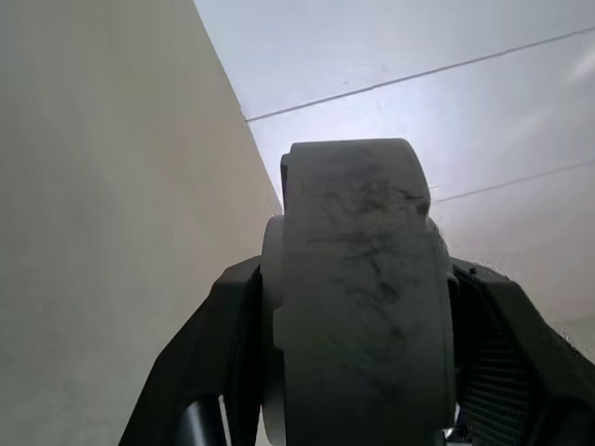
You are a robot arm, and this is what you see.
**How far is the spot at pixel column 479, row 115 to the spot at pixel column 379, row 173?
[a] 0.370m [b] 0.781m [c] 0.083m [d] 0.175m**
[b]

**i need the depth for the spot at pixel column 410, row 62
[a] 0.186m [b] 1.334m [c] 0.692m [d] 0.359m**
[c]

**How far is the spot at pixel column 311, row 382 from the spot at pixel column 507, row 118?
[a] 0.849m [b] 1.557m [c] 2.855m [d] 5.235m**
[a]

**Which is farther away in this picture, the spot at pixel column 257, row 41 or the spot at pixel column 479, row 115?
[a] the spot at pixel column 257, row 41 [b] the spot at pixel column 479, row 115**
[b]

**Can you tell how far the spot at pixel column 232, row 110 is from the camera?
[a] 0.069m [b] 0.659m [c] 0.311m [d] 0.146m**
[b]

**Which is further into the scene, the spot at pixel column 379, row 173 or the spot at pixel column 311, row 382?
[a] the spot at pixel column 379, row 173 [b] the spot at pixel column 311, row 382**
[a]

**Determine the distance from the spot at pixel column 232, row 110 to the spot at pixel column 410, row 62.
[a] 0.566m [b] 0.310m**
[b]

